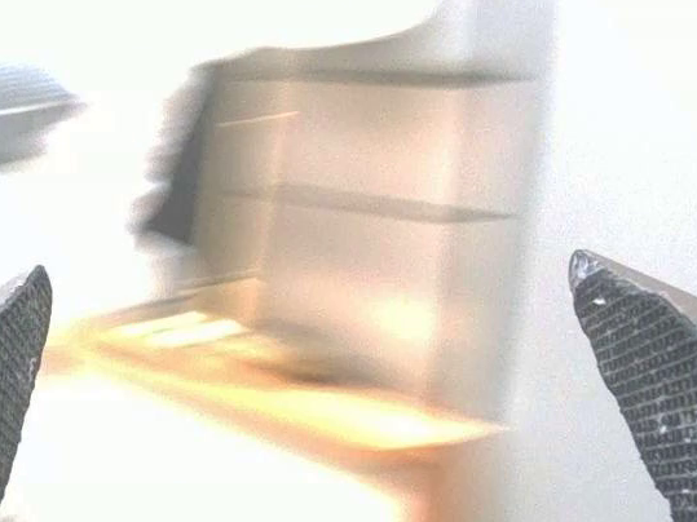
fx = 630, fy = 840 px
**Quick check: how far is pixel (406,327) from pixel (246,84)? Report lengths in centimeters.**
32.8

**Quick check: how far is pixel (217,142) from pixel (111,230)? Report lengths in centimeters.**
20.9

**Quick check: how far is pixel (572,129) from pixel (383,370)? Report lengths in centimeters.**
29.7

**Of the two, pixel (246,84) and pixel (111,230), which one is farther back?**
pixel (246,84)

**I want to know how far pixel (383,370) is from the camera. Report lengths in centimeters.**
78.7

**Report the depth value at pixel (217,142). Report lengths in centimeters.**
83.2

